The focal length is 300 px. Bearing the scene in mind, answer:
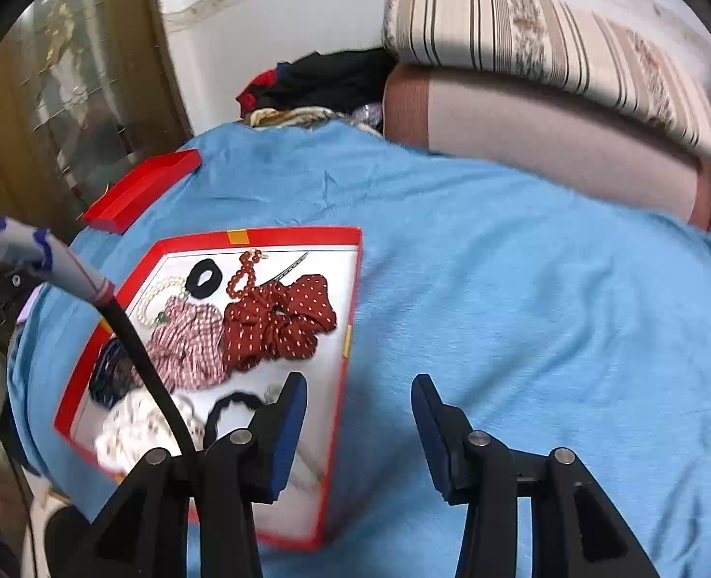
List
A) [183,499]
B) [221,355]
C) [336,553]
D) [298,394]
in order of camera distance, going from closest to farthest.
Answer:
[183,499] < [298,394] < [336,553] < [221,355]

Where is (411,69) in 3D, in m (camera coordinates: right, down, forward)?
(0.112, -0.447, 0.472)

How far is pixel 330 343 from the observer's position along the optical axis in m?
0.223

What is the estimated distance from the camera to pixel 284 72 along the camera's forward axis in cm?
63.0

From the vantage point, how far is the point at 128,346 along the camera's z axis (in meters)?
0.055

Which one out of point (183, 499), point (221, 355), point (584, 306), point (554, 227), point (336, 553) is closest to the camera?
point (183, 499)

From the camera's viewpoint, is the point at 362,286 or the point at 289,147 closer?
the point at 362,286

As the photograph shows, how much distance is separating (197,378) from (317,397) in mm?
91

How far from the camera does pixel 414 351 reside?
221mm

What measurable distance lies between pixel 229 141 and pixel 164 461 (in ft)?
2.159

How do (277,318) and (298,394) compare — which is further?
(277,318)

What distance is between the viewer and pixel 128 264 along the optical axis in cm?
33.1

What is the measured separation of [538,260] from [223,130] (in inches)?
27.41

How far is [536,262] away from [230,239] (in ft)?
1.106

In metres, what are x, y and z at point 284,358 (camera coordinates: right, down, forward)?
(-0.054, 0.052, 0.217)

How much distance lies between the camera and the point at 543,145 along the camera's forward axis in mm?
415

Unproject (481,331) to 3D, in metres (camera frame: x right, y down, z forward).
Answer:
(0.104, 0.034, 0.228)

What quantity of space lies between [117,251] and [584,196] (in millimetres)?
794

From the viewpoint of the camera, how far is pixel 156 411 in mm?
155

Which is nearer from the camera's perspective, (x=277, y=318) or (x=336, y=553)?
(x=336, y=553)

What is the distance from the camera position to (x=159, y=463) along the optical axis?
2.32 inches

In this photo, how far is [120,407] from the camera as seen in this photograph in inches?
6.26

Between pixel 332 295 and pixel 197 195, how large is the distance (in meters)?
0.366
